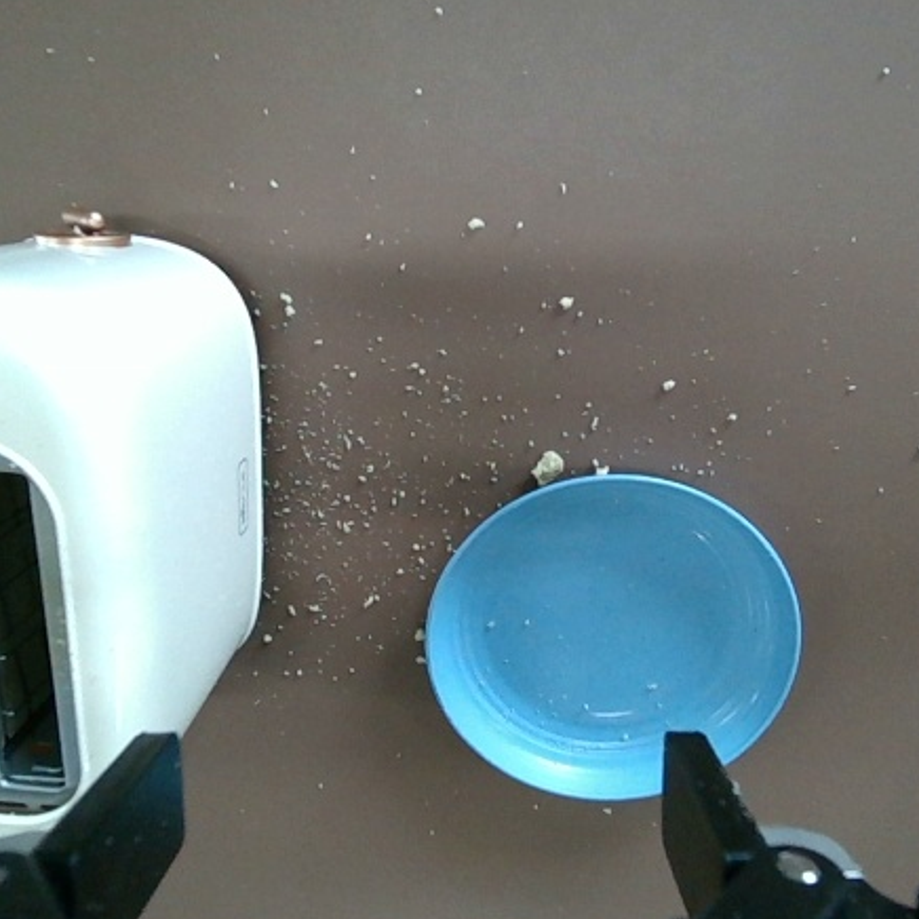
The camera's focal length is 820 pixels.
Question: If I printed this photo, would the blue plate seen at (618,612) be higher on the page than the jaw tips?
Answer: Yes.

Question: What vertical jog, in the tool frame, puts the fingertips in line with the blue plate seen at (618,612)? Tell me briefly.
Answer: Go 0.055 metres down.

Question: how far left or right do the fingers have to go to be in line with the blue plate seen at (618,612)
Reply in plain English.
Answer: 0.087 metres right to line up with the blue plate seen at (618,612).

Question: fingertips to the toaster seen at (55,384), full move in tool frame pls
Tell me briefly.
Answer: Head 0.122 metres left, 0.072 metres up and 0.097 metres forward.

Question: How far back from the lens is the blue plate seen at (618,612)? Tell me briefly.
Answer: Its depth is about 0.444 metres.

